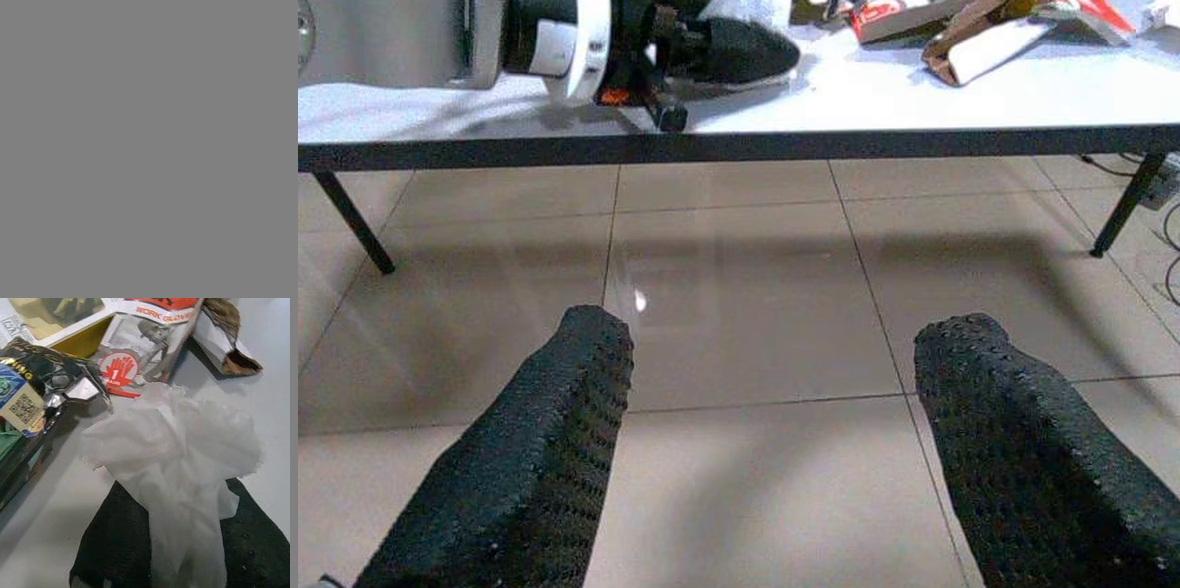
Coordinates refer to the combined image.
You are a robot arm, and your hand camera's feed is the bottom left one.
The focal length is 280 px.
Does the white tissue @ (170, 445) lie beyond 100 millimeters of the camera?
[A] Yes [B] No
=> B
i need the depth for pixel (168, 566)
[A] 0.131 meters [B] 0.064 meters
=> B
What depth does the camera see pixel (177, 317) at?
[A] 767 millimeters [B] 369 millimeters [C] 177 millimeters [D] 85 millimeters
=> C
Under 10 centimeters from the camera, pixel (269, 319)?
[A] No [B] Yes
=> A
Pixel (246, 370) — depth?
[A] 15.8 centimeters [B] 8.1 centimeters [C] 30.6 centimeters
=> A
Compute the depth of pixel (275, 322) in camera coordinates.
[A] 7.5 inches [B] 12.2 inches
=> A
